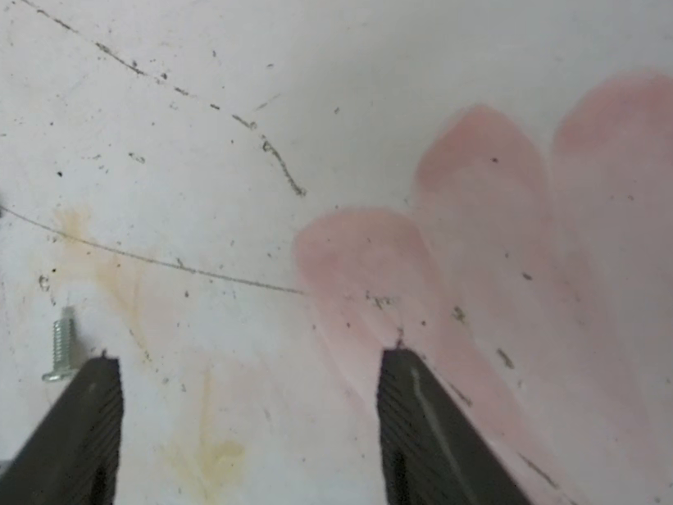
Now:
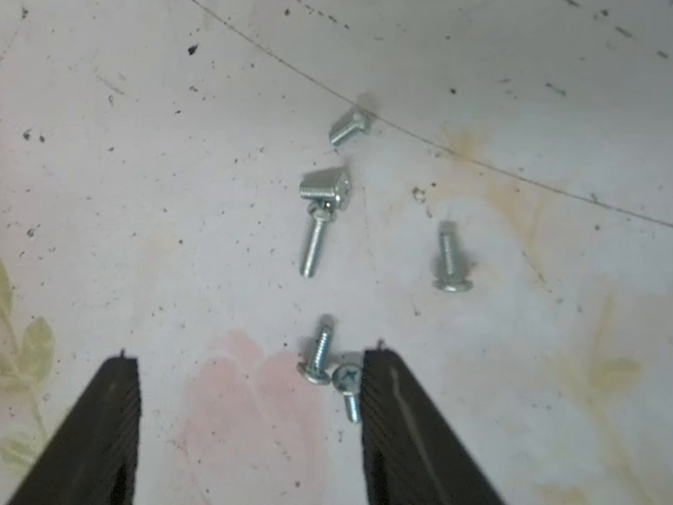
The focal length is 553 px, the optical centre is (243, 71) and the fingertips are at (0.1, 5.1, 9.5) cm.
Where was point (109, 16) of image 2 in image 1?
out of view
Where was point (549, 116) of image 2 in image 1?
[135, 184]
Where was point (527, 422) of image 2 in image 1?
out of view
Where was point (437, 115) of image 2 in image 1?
[50, 199]
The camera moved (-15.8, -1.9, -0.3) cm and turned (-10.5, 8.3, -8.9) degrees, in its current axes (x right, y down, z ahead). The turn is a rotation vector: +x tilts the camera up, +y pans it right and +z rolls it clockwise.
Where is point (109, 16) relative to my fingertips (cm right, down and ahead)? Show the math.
Match in image 1: out of view, so can't triangulate
Estimated depth: about 20.6 cm
Right of the camera = (x - centre x) * depth / focal length = (109 - 243) * 20.6 / 553 = -5.0 cm
Down from the camera = (y - centre y) * depth / focal length = (16 - 71) * 20.6 / 553 = -2.0 cm
Offset = (right, down, depth) - fingertips = (-5.0, -2.0, 20.6) - (0.1, 5.1, 9.5) = (-5.1, -7.1, 11.1) cm
Would closing now pinch that exact spot? no
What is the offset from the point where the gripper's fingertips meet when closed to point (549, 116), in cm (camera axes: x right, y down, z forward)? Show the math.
Match in image 1: (135, 184)
Lens distortion: small
With the camera's turn undone = (135, 184) rotated by (10.5, -8.3, 8.9) degrees = (43, 59)
Shift in x = 43 - 549 = -506 px
Pixels from centre = 43 - 243 = -200 px
Depth = (focal length * move right - pixels from centre * move ahead) / shift = (553 * (-15.8) - (-200) * (-0.3)) / (-506) = (-8737.4 - 60) / (-506) = -8797.4 / (-506) = 17.4 cm
Right of the camera = (x - centre x) * depth / focal length = (549 - 243) * 17.4 / 553 = 9.6 cm
Down from the camera = (y - centre y) * depth / focal length = (116 - 71) * 17.4 / 553 = 1.4 cm
Offset = (right, down, depth) - fingertips = (9.6, 1.4, 17.4) - (0.1, 5.1, 9.5) = (9.5, -3.7, 7.9) cm
Would closing now pinch that exact spot? no
